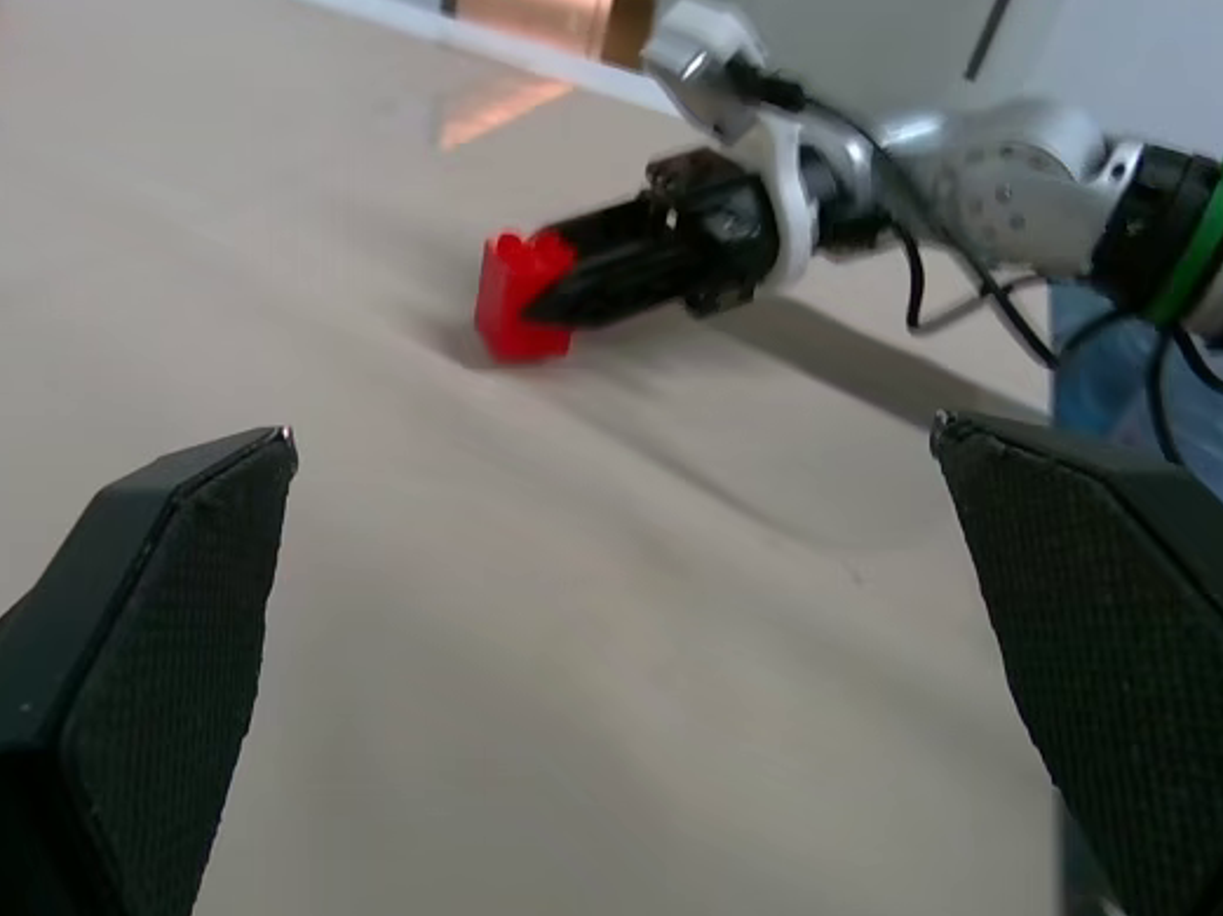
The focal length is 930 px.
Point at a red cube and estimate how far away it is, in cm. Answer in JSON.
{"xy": [524, 290], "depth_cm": 34.7}
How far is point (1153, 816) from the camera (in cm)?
6.7
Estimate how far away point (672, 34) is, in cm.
33.9
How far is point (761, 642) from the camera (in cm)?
26.7
